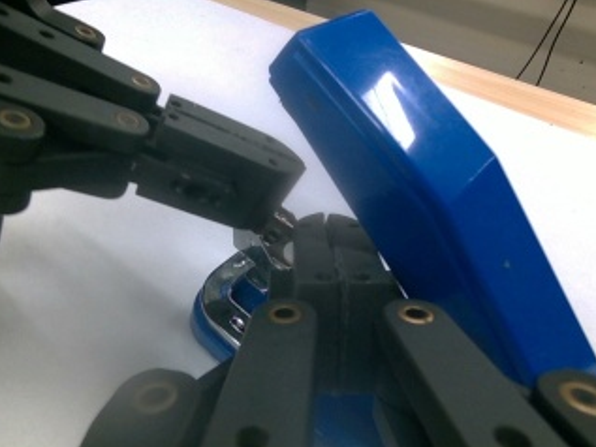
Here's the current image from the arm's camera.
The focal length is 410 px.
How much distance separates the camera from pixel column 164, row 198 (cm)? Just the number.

10.4

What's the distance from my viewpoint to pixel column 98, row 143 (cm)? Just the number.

8.6

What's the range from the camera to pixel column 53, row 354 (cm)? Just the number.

13.0

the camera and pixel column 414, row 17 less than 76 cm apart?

Nope.

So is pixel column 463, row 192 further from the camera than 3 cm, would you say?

Yep.

